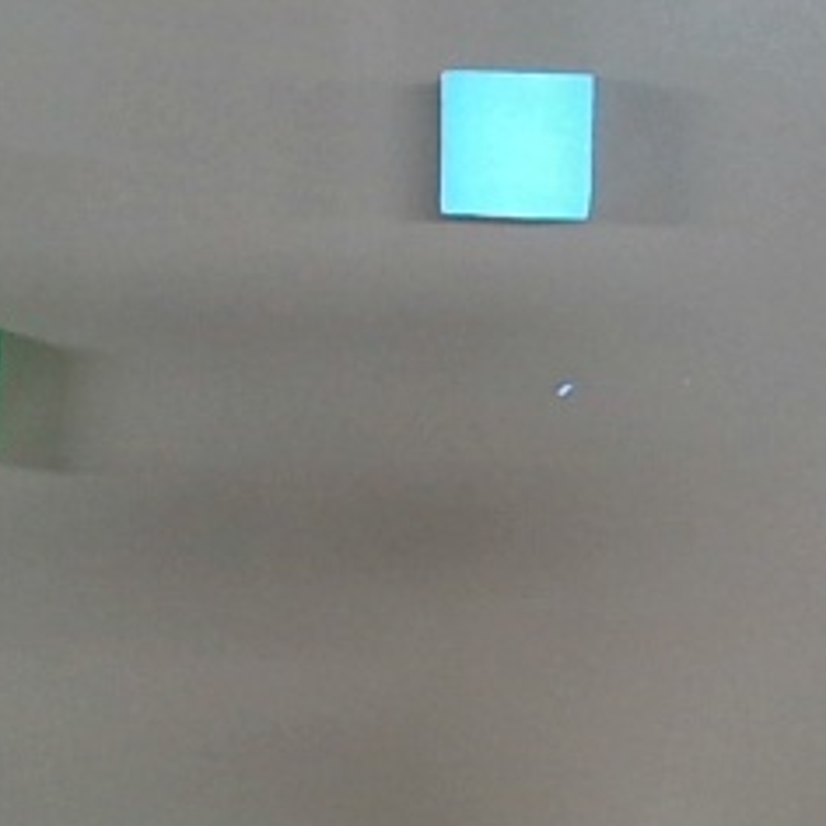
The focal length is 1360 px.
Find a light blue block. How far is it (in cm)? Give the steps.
Position in the image: (516, 131)
Opposite edges: (442, 145), (589, 145)
Apparent span = 589 - 442 = 147 px
Actual span ≈ 6.0 cm
Distance from the camera = focal length * actual span / apparent span = 1360 * 6.0 / 147 = 55.5 cm
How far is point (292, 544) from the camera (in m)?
0.648
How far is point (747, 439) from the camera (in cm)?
63.4
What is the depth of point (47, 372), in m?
0.633
